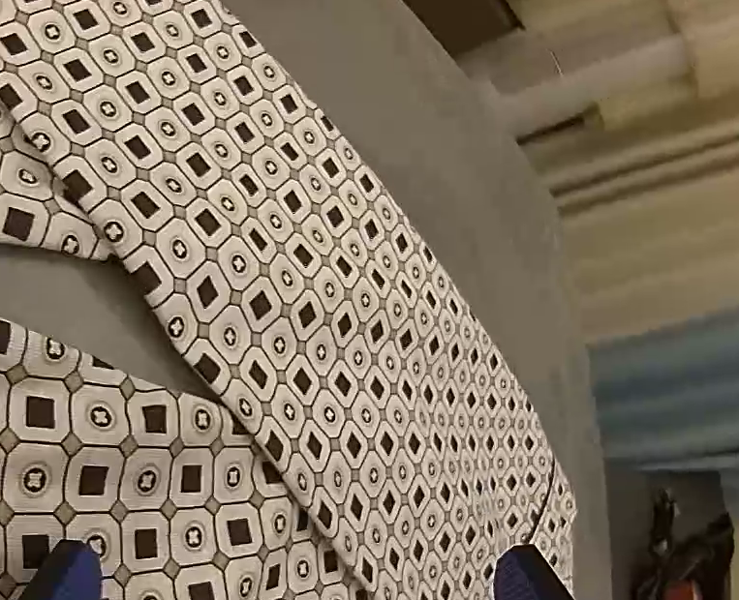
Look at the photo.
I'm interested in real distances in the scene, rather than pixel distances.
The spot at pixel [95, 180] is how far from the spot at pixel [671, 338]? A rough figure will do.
184 centimeters
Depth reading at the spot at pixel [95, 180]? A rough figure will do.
15 centimeters
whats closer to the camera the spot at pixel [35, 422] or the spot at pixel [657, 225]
The spot at pixel [35, 422]
